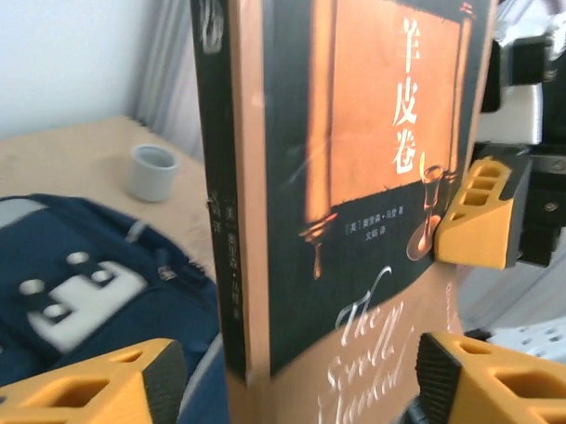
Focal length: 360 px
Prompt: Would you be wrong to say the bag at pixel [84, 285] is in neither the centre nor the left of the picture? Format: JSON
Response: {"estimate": "yes"}

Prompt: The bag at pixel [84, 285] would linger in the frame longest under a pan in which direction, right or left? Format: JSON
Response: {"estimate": "left"}

